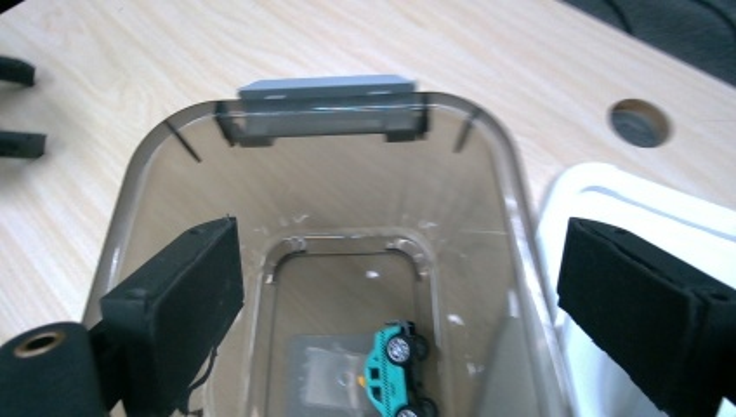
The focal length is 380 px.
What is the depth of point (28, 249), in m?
0.286
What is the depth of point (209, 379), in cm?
24.4
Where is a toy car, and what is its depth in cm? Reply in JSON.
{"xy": [391, 377], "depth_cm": 20.4}
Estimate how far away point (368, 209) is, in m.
0.257
